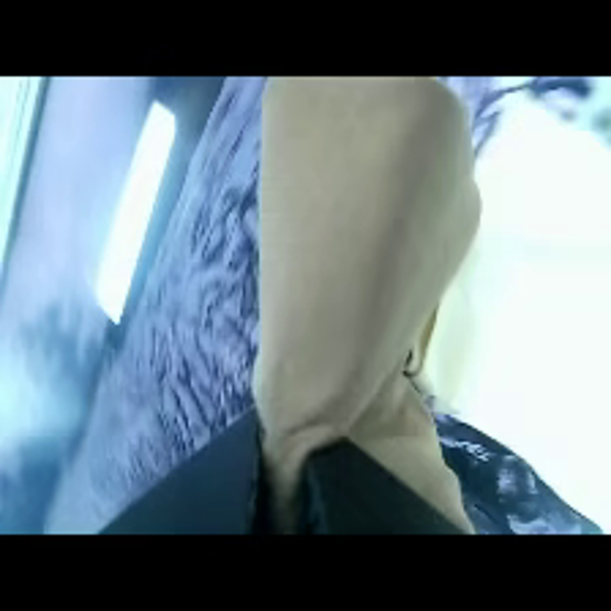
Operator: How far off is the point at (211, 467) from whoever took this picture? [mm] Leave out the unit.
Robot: 124
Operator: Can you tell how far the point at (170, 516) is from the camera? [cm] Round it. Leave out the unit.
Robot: 10
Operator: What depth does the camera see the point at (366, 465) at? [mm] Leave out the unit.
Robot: 129
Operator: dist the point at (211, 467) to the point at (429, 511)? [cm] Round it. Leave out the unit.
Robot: 4
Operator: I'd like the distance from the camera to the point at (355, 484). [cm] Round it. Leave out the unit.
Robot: 12
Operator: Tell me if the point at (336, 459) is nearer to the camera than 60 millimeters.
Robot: nope
